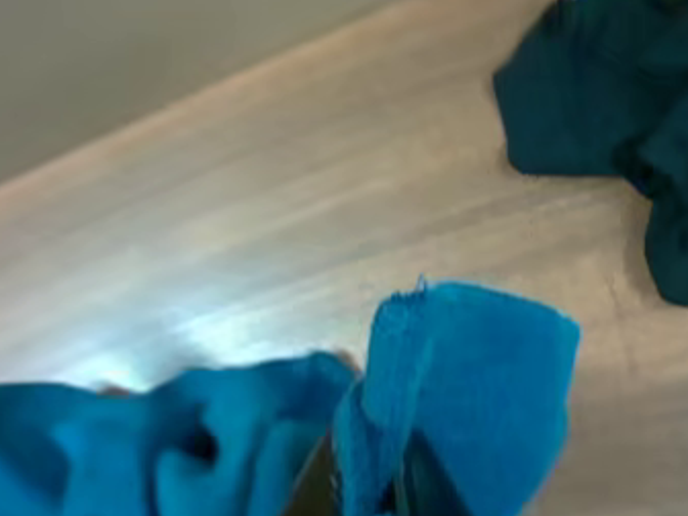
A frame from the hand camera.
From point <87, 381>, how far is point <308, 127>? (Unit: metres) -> Approximately 0.312 m.
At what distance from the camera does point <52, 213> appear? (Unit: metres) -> The camera is 0.714 m from point <52, 213>.
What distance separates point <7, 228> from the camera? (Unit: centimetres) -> 73.6 cm, roughly.
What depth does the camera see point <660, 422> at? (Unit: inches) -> Maybe 17.0 in.
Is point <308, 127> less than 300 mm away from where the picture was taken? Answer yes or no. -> no
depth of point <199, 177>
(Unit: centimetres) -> Looks like 64.5 cm.
